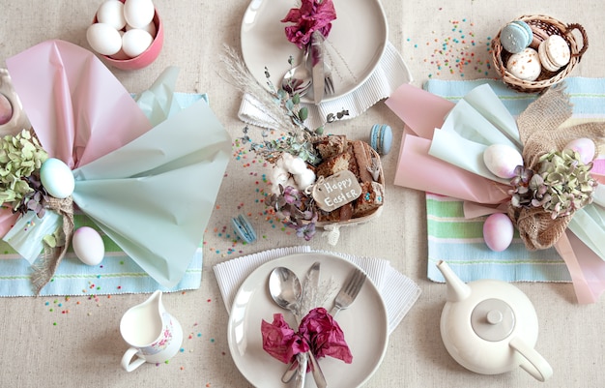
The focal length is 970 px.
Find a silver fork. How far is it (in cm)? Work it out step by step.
Location: (338, 306)
Edges: (282, 381), (362, 271)
Size in the image = sqrt((362 - 282)**2 + (381 - 271)**2) = 136 px
Real size ~ 19.6 cm
Depth = focal length * real size / size in the image = 970 * 19.6 / 136 = 139.8 cm
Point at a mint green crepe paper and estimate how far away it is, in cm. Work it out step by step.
Location: (159, 191)
Edges: (123, 249), (208, 107)
Size in the image = sqrt((208 - 123)**2 + (249 - 107)**2) = 165 px
Real size ~ 23.8 cm
Depth = focal length * real size / size in the image = 970 * 23.8 / 165 = 139.9 cm
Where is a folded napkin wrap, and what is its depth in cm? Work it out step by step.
Location: (373, 267)
Edges: (213, 267), (419, 290)
Size in the image = sqrt((419 - 213)**2 + (290 - 267)**2) = 207 px
Real size ~ 30.4 cm
Depth = focal length * real size / size in the image = 970 * 30.4 / 207 = 142.5 cm
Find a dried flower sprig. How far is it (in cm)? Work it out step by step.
Location: (294, 132)
Edges: (273, 162), (291, 58)
Size in the image = sqrt((291 - 273)**2 + (162 - 58)**2) = 106 px
Real size ~ 14.5 cm
Depth = focal length * real size / size in the image = 970 * 14.5 / 106 = 132.7 cm
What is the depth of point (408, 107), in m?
1.452
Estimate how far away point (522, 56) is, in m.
1.425
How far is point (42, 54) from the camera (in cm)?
140.1
